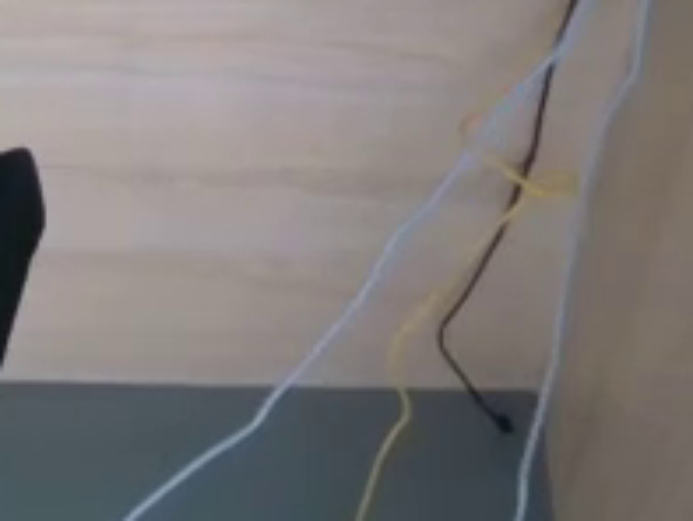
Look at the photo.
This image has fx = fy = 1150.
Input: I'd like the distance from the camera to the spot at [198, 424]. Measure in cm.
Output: I'd estimate 125.8 cm.
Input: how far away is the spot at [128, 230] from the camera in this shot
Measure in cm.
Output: It's roughly 112.1 cm from the lens.
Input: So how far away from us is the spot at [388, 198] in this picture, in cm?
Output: The spot at [388, 198] sits about 108.5 cm away.
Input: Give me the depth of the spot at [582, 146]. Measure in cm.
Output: I'd estimate 100.6 cm.
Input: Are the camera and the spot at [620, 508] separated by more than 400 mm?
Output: yes
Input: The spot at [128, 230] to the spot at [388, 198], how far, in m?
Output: Estimated: 0.250 m.
